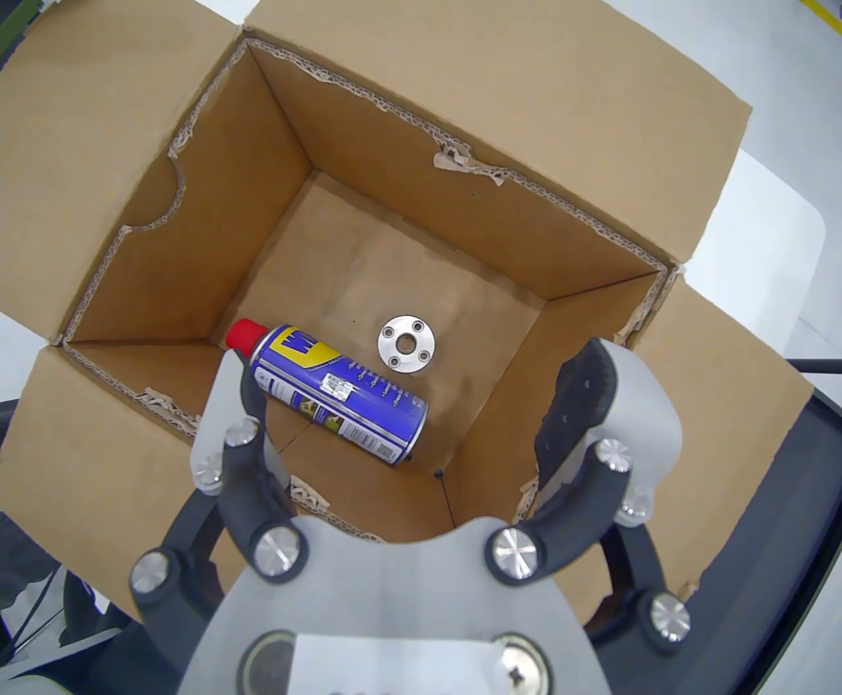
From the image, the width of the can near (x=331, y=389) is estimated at 62 millimeters.
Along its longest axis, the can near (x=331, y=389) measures 197 millimeters.
